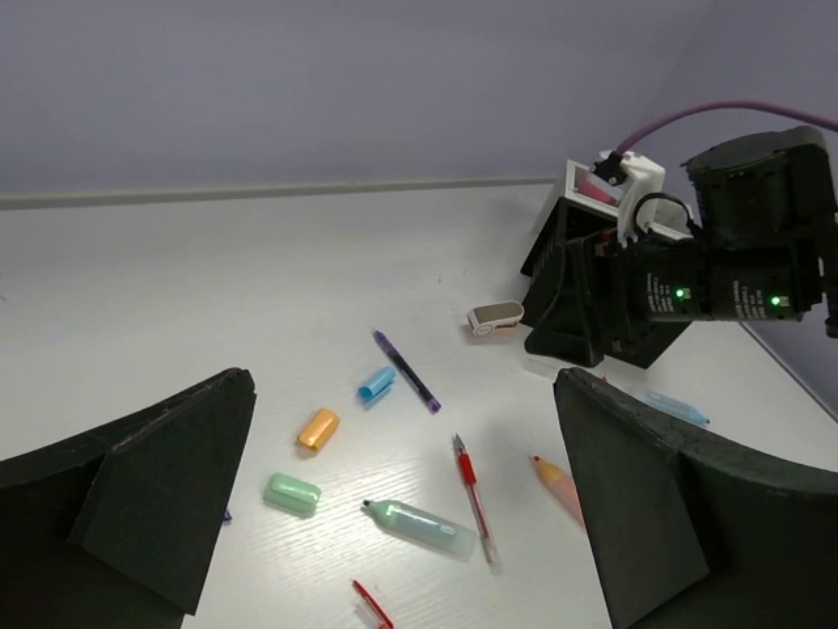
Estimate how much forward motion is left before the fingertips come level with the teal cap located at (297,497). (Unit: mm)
71 mm along the approach axis.

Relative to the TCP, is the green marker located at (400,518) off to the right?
nope

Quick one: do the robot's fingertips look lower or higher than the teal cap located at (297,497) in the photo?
In the photo, the robot's fingertips appear higher than the teal cap located at (297,497).

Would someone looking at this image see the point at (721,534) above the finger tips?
Nope.

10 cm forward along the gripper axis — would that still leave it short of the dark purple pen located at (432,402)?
yep

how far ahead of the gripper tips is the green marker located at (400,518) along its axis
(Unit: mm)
Around 62 mm forward.

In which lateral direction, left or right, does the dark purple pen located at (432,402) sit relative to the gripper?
Right, I think.

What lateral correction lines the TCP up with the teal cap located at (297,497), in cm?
Probably 9.6 cm left.

